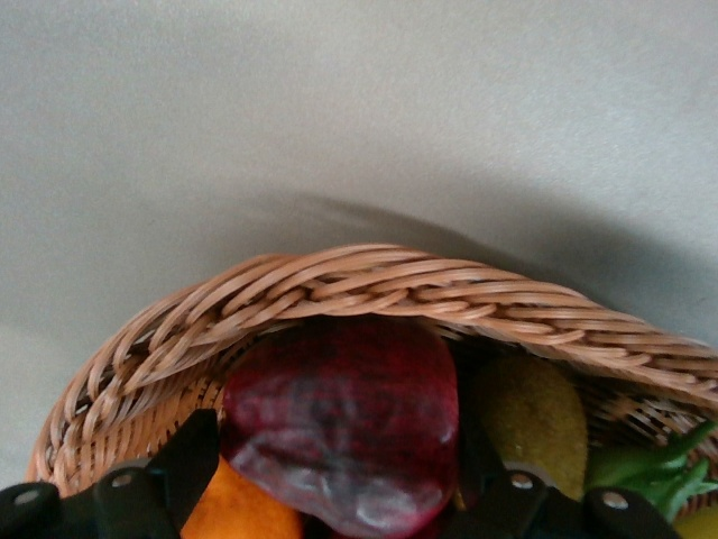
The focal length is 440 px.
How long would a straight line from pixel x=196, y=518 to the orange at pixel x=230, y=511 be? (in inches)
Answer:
0.5 inches
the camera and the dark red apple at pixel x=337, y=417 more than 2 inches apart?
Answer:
Yes
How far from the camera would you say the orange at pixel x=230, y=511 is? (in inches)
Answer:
6.3 inches
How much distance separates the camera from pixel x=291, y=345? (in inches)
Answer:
5.4 inches
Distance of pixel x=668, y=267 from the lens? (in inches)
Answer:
7.3 inches
